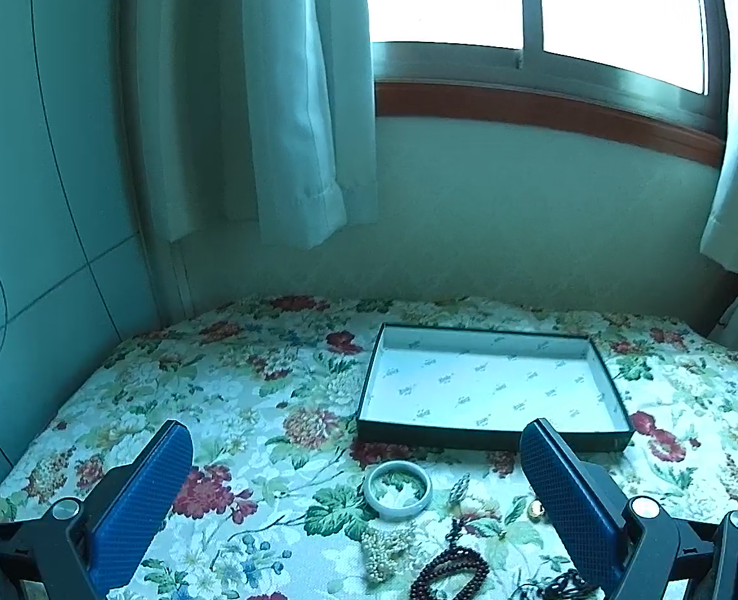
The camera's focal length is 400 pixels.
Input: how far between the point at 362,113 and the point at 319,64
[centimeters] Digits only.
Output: 11.5
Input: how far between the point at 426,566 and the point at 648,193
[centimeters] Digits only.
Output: 81.5
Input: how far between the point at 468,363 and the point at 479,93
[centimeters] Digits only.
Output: 48.3
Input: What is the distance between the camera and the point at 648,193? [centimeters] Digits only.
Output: 67.4
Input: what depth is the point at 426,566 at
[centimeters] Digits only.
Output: 28.3
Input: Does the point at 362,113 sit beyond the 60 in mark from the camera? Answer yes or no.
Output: No.
